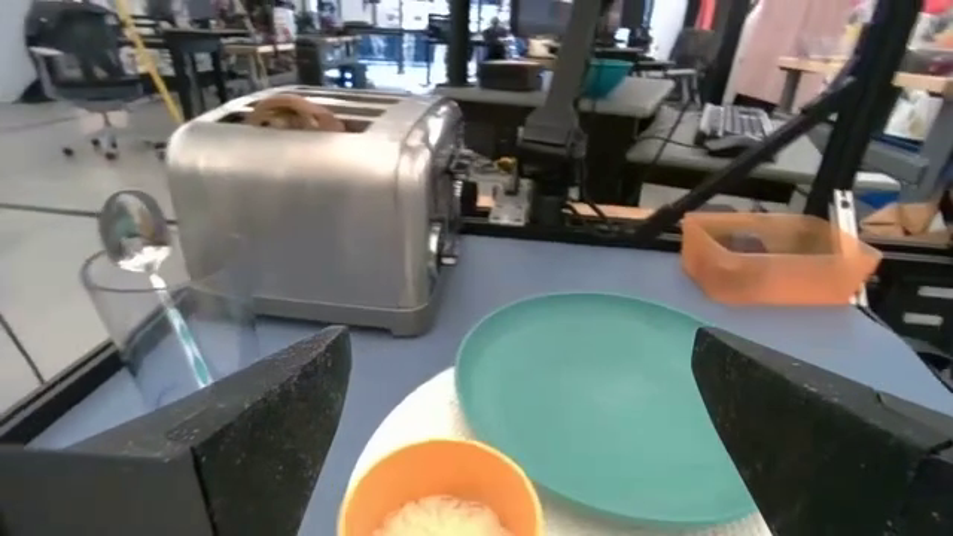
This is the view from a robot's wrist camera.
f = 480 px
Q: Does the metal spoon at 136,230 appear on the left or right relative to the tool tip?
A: left
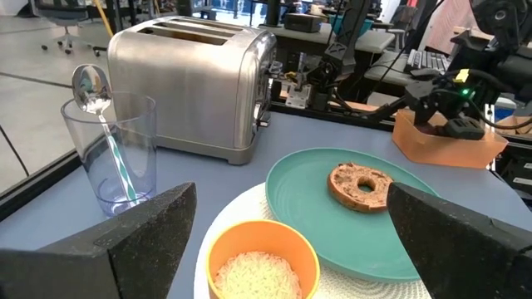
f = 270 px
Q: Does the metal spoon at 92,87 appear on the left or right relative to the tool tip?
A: left
